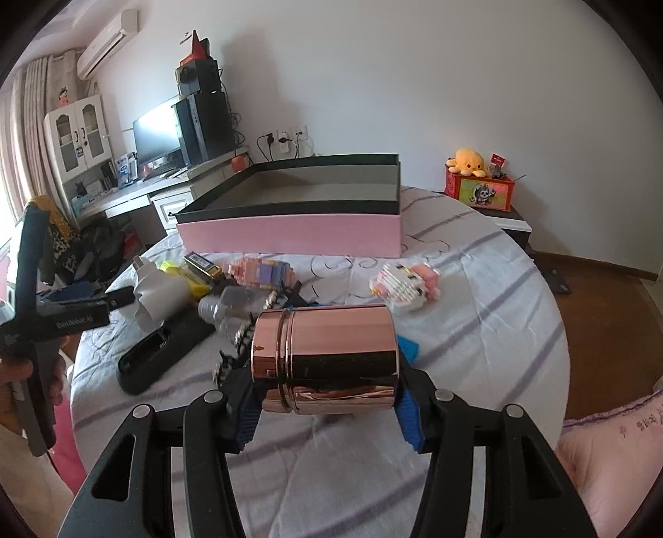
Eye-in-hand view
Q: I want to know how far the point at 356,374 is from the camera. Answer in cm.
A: 8.5 centimeters
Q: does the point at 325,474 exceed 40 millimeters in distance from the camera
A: yes
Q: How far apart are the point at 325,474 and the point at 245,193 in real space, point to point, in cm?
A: 44.2 centimeters
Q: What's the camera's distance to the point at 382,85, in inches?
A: 36.7 inches
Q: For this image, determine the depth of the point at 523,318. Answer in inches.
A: 6.1 inches
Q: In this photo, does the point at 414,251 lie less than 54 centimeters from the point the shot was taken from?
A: yes
